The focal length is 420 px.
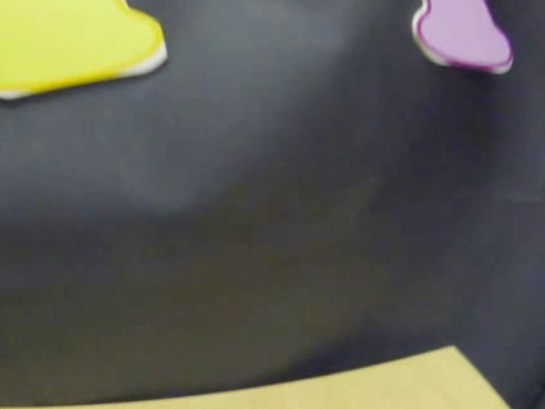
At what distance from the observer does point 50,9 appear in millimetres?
248

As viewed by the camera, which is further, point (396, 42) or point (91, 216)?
point (396, 42)

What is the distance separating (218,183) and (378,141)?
14.8cm

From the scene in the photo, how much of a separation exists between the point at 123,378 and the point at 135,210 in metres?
0.201

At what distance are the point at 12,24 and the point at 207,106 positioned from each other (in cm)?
16.6

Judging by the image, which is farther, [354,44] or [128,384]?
[128,384]

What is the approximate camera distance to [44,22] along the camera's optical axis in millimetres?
249

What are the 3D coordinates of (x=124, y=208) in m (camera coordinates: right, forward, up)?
(-0.111, 0.296, -0.003)

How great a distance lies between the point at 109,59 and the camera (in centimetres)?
27.0

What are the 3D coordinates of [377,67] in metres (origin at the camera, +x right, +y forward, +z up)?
(0.101, 0.331, 0.134)

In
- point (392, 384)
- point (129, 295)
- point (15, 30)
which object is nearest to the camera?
point (15, 30)

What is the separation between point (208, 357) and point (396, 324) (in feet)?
0.711

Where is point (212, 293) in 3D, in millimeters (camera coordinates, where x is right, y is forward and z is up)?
(-51, 344, -87)

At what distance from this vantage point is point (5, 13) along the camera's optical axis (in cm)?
23.7

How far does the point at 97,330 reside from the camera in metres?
0.320

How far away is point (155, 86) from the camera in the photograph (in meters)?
0.285

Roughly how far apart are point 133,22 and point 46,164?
0.468 ft

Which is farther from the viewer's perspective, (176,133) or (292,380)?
(292,380)

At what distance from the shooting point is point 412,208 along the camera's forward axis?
383mm

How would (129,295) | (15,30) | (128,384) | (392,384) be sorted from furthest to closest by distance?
(392,384)
(128,384)
(129,295)
(15,30)

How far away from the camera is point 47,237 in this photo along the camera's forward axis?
28.2 cm

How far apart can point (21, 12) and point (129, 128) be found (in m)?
0.140

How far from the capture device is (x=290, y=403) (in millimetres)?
379
